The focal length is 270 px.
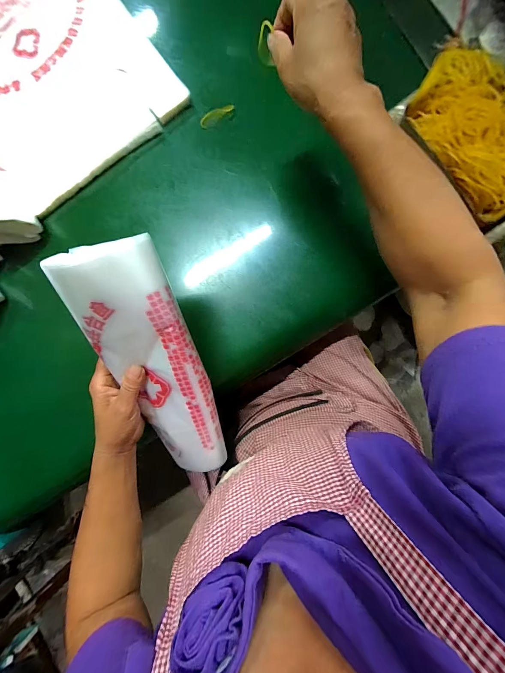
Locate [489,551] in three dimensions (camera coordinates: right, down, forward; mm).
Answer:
(120, 109, 138)

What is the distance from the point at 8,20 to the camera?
1.389 ft

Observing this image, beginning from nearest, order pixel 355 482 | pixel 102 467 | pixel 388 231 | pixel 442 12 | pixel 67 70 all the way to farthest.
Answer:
1. pixel 355 482
2. pixel 388 231
3. pixel 102 467
4. pixel 442 12
5. pixel 67 70

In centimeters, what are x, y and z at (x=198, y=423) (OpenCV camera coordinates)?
(-6.6, 10.7, 33.4)

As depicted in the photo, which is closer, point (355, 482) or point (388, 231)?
point (355, 482)

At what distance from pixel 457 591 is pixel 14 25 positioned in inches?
32.43

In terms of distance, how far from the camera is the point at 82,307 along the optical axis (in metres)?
0.252

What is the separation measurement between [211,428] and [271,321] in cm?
16.9

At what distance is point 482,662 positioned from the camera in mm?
124

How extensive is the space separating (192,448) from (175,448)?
0.083 feet

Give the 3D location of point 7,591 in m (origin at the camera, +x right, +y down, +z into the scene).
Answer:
(-0.840, 0.876, 0.938)

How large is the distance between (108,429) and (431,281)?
35.7 cm

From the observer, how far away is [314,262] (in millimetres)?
398

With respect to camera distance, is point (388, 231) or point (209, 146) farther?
point (209, 146)

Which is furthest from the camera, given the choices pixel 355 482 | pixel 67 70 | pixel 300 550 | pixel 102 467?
pixel 67 70

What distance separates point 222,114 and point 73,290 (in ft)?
1.151

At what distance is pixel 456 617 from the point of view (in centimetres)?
13.6

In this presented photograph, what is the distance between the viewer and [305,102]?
0.247 m

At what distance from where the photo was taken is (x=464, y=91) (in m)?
0.295

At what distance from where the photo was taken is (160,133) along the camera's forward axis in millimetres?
416

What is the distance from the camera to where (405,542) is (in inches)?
6.62

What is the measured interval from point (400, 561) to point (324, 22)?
0.391 m

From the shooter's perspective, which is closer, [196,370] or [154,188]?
[196,370]
